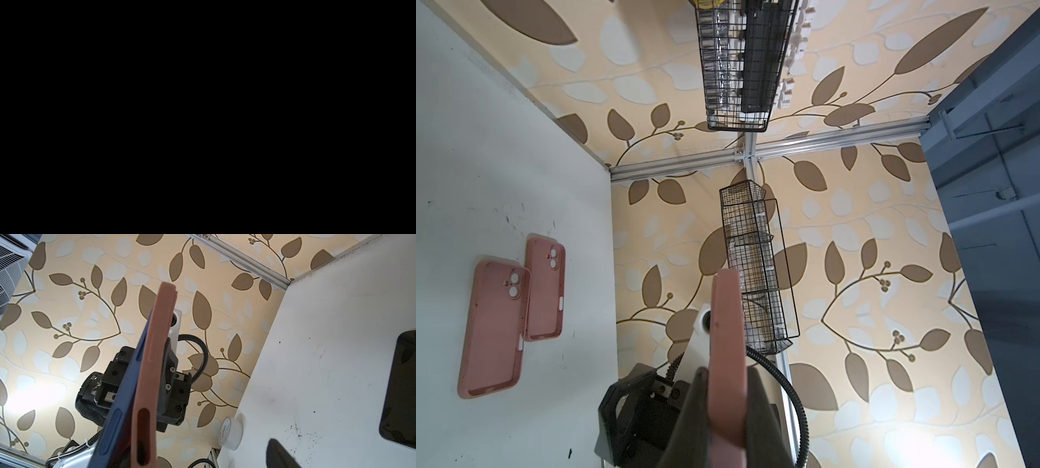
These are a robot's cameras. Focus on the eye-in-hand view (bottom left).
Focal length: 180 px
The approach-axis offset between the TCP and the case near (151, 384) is 0.01 m.
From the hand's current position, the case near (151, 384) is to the left.
